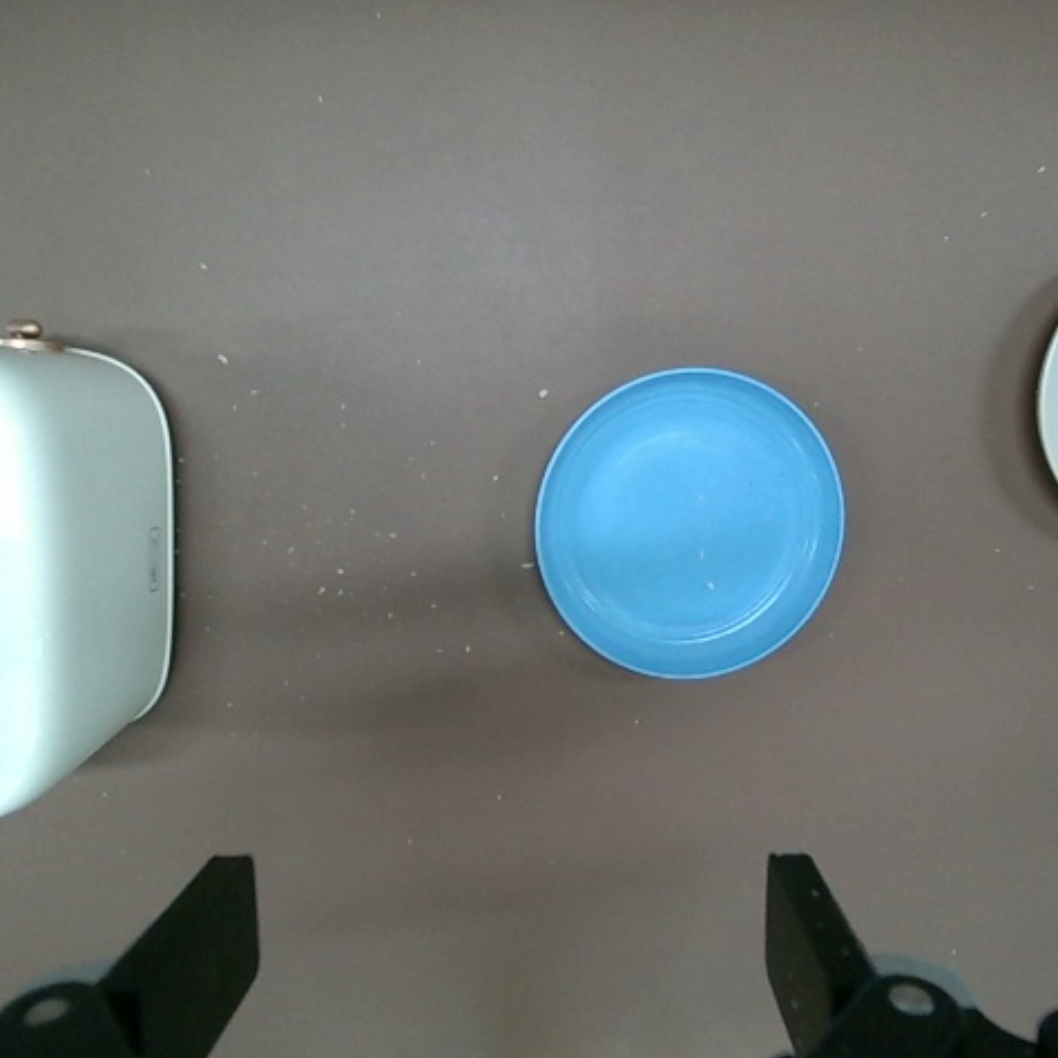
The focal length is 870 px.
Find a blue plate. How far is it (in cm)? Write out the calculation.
Pixel: (688, 501)
Opposite edges: (689, 369), (689, 677)
Size in pixels = 677 - 369 = 308 px
Actual size: about 19.8 cm
Depth = focal length * actual size / size in pixels = 870 * 19.8 / 308 = 55.9 cm
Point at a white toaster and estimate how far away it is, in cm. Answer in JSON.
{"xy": [34, 436], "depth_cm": 37.7}
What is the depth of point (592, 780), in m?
0.594
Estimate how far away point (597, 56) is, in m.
0.516
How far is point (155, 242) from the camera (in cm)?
51.0
